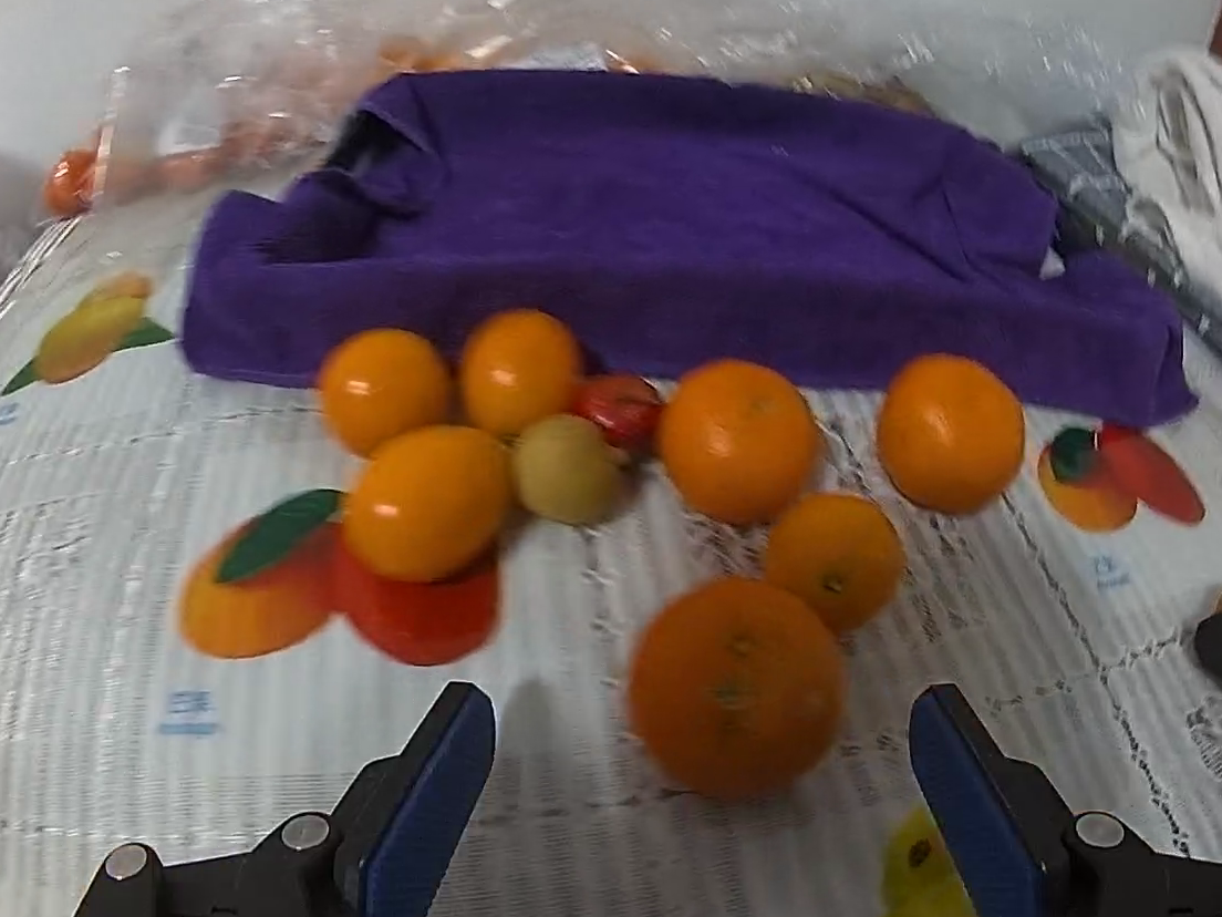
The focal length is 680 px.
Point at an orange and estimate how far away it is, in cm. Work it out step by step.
Position in the image: (736, 673)
Edge pixels: (671, 603), (802, 773)
Apparent size = √((802 − 671)² + (773 − 603)²) = 215 px
Actual size ≈ 3.8 cm
Depth = focal length × actual size / apparent size = 680 × 3.8 / 215 = 12.0 cm
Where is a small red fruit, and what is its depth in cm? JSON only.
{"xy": [625, 409], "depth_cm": 16.4}
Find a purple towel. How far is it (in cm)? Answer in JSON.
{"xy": [687, 218], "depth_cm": 25.8}
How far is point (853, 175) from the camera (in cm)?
31.7
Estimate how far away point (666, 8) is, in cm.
31.2
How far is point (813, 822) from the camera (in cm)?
12.5
